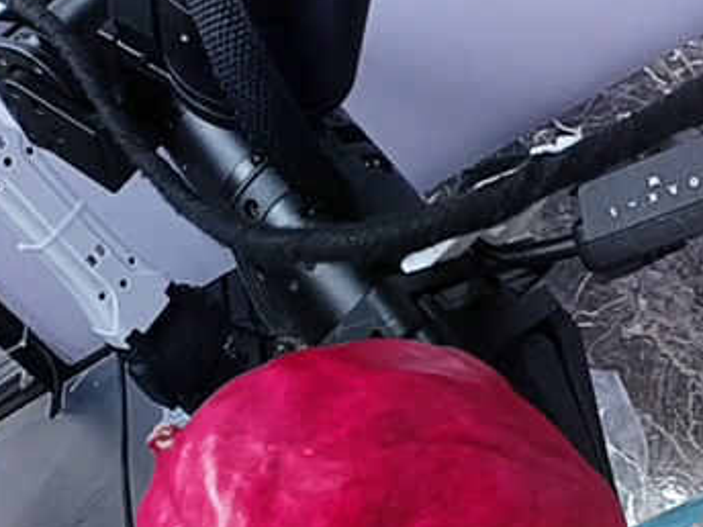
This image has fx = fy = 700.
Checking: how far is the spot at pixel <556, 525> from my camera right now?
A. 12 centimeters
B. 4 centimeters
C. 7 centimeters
C. 7 centimeters
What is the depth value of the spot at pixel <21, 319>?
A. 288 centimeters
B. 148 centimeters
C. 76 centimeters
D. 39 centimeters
C. 76 centimeters
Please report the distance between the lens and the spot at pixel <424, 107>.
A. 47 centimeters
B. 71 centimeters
B. 71 centimeters
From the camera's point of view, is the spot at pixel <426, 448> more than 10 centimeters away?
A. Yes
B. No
B. No
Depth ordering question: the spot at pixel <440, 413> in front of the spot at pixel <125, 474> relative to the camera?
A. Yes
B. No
A. Yes
